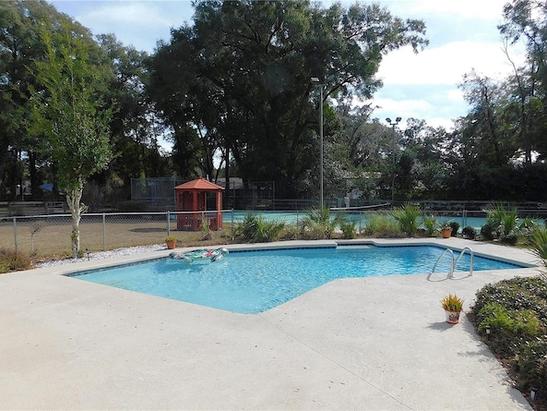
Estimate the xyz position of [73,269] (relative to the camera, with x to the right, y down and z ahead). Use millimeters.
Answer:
(-4980, 1583, 8760)

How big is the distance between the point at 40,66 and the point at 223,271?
7499 millimetres

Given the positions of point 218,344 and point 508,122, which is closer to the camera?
point 218,344

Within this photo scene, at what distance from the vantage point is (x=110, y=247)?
12140 millimetres

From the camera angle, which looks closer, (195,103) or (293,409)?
(293,409)

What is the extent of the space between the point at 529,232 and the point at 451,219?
24.6 feet

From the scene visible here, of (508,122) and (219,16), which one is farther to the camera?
(508,122)

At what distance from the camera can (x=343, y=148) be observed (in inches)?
1243

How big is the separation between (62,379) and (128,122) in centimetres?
3354

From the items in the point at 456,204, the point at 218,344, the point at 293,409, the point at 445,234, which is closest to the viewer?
the point at 293,409

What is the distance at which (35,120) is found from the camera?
9.65 meters

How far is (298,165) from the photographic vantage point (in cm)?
3008

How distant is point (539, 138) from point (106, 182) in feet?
132

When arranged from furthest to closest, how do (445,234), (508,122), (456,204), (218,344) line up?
1. (508,122)
2. (456,204)
3. (445,234)
4. (218,344)

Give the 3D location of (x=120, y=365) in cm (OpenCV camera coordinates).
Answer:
(-159, 166, 366)

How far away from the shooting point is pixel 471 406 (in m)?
2.88

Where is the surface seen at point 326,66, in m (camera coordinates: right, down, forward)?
(3.82, -10.04, 25.41)

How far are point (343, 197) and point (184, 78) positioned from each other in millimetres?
16161

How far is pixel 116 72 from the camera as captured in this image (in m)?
32.8

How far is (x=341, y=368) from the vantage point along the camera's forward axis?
3541 millimetres

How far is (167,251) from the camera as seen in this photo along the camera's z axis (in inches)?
446

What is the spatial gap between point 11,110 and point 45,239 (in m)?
15.6

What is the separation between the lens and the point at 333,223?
1458cm
